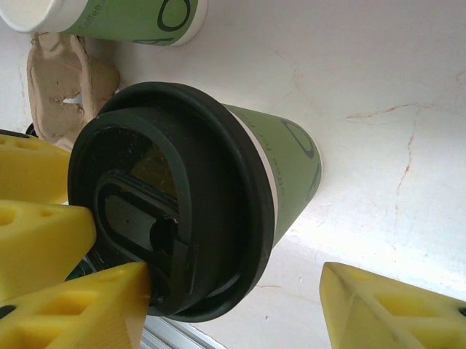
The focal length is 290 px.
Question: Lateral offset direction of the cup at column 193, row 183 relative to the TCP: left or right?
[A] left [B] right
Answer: [A] left

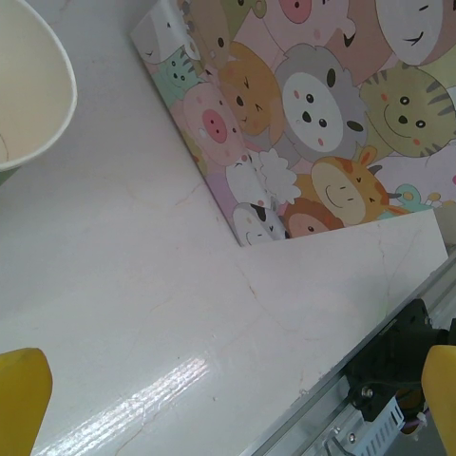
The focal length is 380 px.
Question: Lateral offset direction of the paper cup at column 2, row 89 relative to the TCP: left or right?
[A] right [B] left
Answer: [B] left

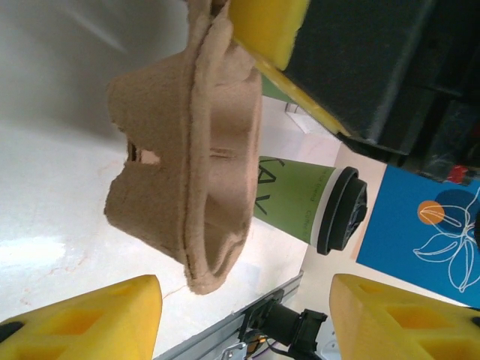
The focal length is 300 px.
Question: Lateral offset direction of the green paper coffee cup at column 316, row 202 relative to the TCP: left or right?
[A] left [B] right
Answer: [B] right

